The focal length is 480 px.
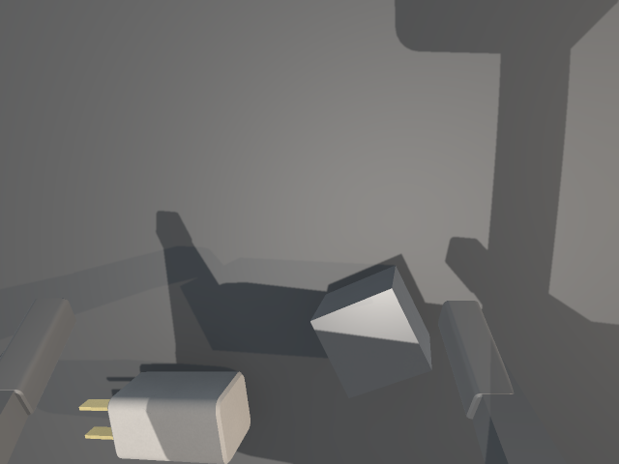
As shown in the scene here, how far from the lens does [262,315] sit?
194 millimetres

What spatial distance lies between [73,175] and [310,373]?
5.10 inches

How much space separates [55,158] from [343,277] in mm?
132

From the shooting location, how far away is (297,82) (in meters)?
0.174

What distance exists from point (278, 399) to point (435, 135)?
121 millimetres

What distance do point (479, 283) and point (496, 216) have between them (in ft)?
0.081

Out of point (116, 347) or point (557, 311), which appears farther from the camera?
point (116, 347)

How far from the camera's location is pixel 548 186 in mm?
163

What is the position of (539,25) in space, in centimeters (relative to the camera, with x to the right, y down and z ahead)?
(7.2, -6.5, 15.5)

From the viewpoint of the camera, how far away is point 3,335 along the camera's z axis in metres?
0.225

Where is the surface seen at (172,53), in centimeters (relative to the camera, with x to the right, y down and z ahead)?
(-5.2, -6.8, 18.2)

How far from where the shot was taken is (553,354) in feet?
0.567

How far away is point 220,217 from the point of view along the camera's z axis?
19.0cm

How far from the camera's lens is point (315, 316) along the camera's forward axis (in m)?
0.161

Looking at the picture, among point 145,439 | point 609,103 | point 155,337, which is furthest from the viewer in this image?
point 155,337

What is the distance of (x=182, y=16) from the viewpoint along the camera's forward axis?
17.8 cm
